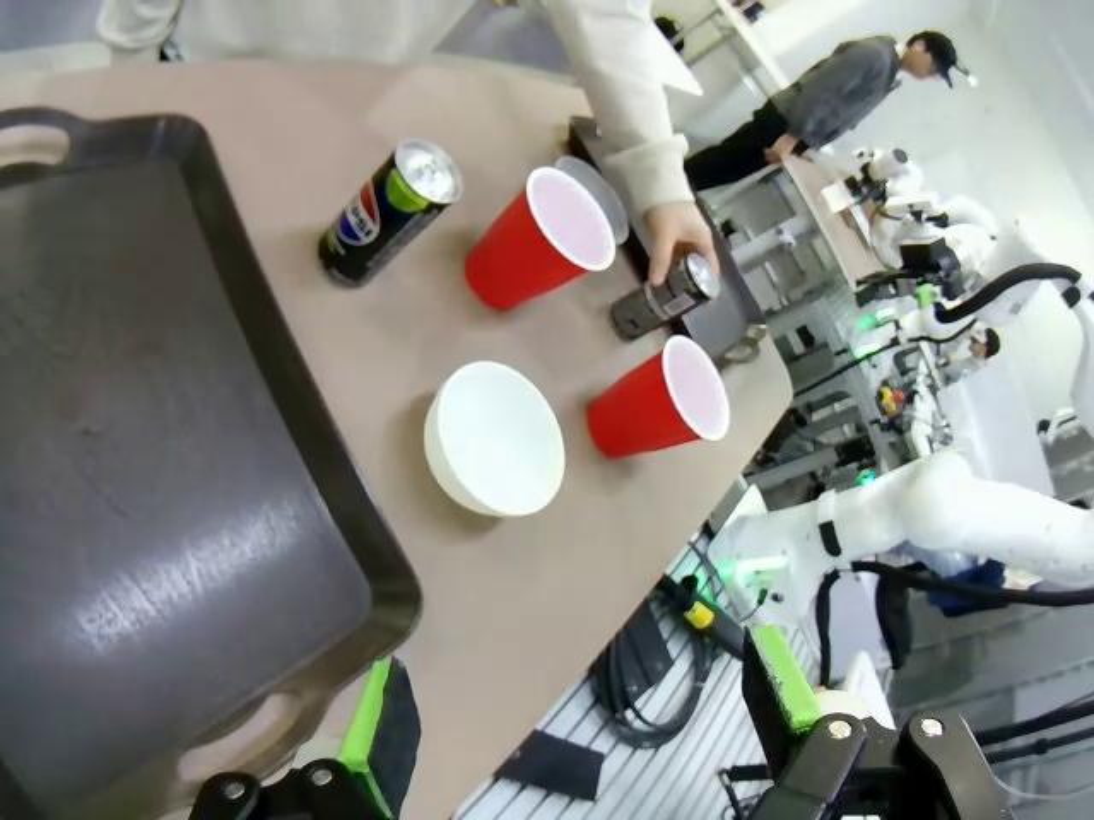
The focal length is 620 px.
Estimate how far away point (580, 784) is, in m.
0.64
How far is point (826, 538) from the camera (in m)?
0.92
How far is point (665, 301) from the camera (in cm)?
65.8
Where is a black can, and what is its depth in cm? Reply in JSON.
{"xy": [419, 180], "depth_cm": 36.8}
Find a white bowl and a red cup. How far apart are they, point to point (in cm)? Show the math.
White bowl: at (496, 451), depth ≈ 47.7 cm
Red cup: at (552, 234), depth ≈ 51.0 cm
Gap in the image plane ≈ 18.8 cm
Depth gap = 51.0 - 47.7 = 3.3 cm
Straight-line distance = √(gap in the image plane² + depth gap²) = √(18.8² + 3.3²) = 19.1 cm
